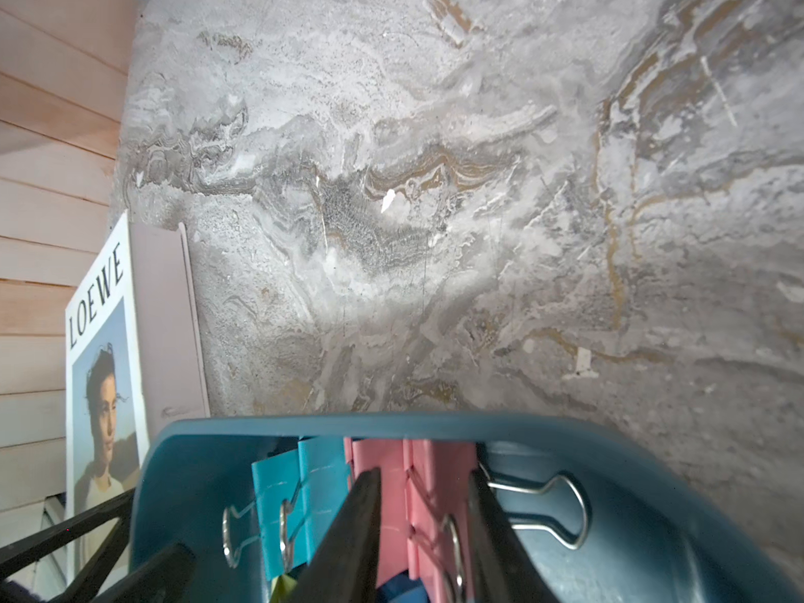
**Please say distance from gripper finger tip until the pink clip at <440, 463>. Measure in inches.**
1.1

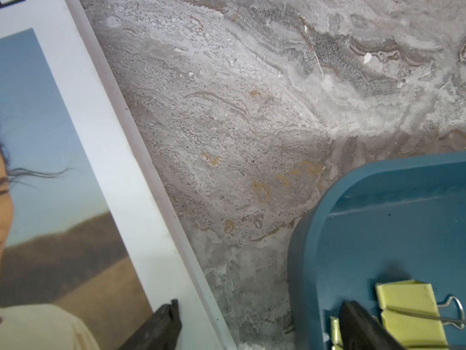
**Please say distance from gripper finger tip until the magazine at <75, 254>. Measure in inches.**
3.3

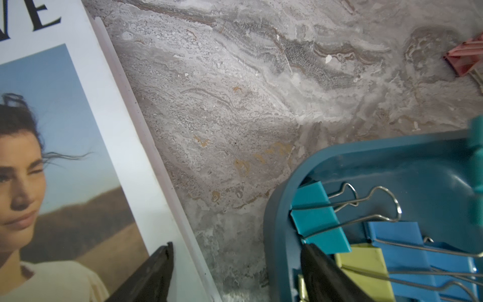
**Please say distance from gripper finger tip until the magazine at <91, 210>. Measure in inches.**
3.3

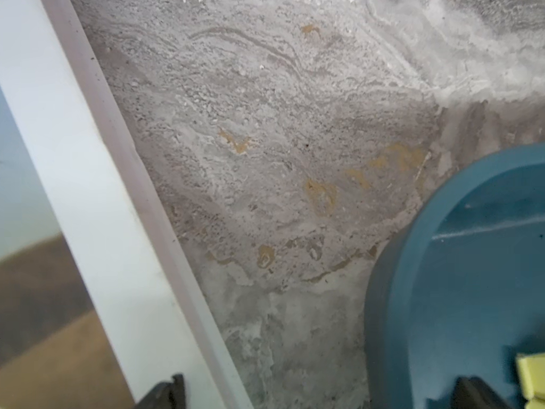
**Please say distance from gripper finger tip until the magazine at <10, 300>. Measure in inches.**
3.3

